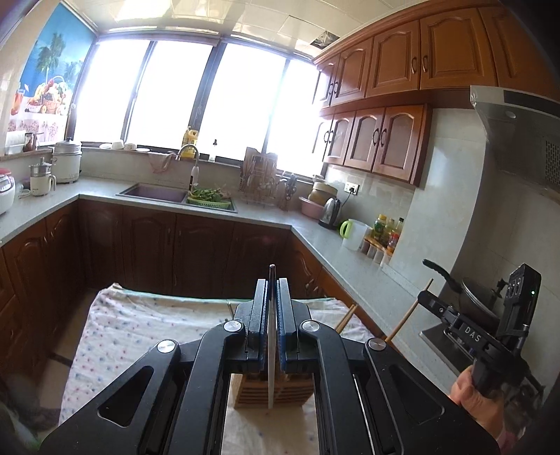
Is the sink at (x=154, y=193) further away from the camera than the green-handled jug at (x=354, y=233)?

yes

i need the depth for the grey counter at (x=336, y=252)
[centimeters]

around 108.7 cm

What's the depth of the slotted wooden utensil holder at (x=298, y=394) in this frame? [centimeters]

around 29.9 cm

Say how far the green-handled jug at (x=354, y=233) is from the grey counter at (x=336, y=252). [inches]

around 7.1 in

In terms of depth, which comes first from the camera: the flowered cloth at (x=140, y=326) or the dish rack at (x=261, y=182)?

the flowered cloth

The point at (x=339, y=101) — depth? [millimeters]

around 1247 mm

